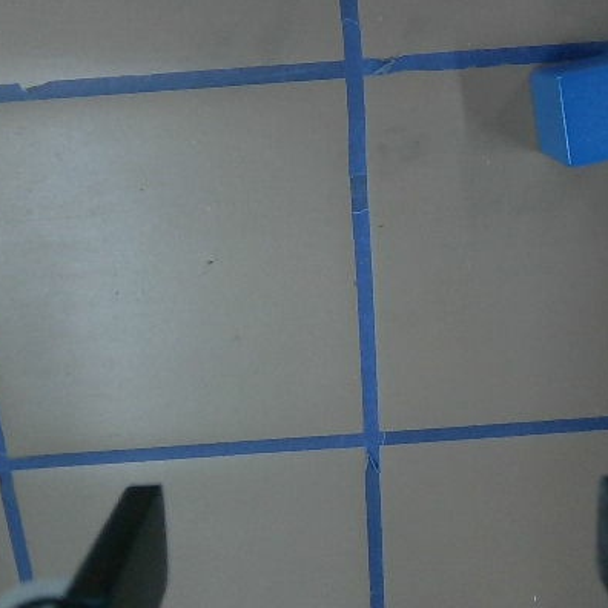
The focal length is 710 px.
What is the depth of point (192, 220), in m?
0.429
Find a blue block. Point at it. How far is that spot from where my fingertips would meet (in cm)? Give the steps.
Where the fingertips would meet: at (376, 496), depth ≈ 16.0 cm
Blue block: at (594, 105), depth ≈ 36.4 cm
Ahead = object depth - fingertip depth = 36.4 - 16.0 = 20.4 cm
Right of the fingertips ≈ 12.6 cm
Down from the fingertips ≈ -12.6 cm
Distance = √(ahead² + right² + down²) = √(20.4² + 12.6² + (-12.6)²) = 27.1 cm
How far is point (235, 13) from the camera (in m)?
0.397
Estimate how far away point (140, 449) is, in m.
0.470
